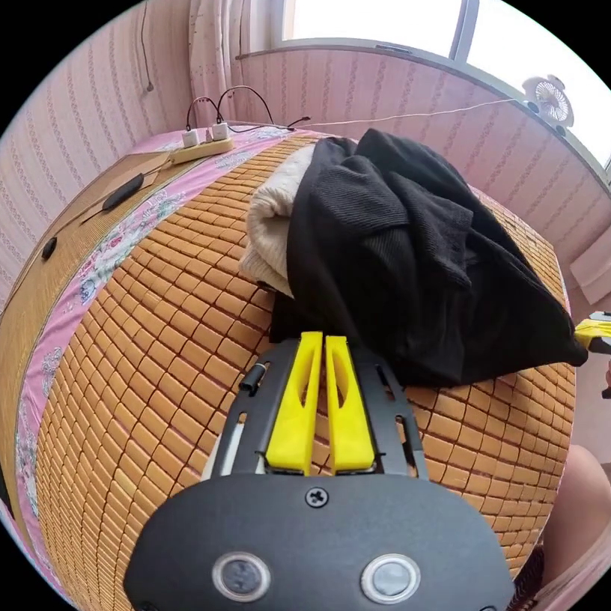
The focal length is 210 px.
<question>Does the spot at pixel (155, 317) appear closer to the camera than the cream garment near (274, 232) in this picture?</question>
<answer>no</answer>
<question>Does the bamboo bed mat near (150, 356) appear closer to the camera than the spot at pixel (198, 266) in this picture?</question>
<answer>yes</answer>
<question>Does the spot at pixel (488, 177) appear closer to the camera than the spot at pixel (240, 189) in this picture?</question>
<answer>no</answer>
